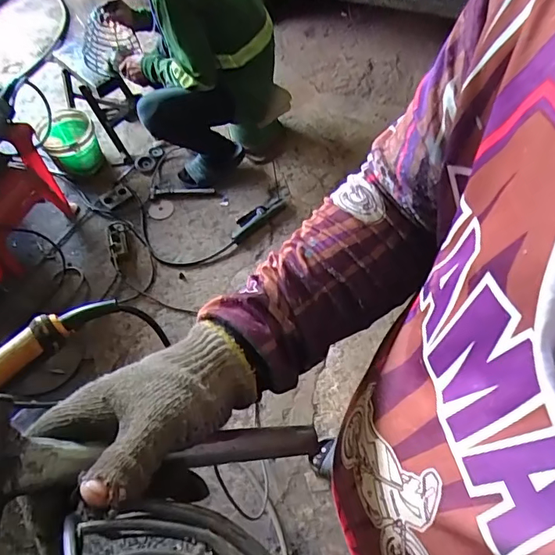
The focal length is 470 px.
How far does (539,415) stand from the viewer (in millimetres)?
213

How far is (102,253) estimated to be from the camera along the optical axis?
154.6 centimetres

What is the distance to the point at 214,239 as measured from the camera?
5.155 feet

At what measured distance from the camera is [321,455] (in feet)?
3.916

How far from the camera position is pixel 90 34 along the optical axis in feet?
4.439

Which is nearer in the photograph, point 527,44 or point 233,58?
point 527,44

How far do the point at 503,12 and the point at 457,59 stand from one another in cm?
4.7

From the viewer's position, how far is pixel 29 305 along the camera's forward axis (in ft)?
4.750

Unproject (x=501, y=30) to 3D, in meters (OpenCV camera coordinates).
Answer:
(0.108, -0.119, 0.225)

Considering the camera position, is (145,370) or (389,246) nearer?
(145,370)

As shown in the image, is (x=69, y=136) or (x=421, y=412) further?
(x=69, y=136)

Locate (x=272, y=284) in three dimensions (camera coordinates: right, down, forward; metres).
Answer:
(-0.004, 0.005, 0.333)

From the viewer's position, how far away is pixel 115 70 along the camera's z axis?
56.95 inches

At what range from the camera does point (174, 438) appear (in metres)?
0.256

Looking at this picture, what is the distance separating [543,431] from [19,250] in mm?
1669

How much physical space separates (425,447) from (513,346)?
0.263 feet

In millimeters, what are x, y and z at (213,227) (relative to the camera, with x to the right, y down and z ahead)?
(-220, -170, 1597)

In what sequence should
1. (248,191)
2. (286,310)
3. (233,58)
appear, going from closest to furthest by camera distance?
(286,310)
(233,58)
(248,191)

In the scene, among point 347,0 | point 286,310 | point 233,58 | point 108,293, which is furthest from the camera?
point 347,0

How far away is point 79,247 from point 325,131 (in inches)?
38.37

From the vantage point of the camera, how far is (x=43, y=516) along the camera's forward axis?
24.8cm

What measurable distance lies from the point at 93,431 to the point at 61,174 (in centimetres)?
157.8

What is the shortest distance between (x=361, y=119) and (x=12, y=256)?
4.306 ft
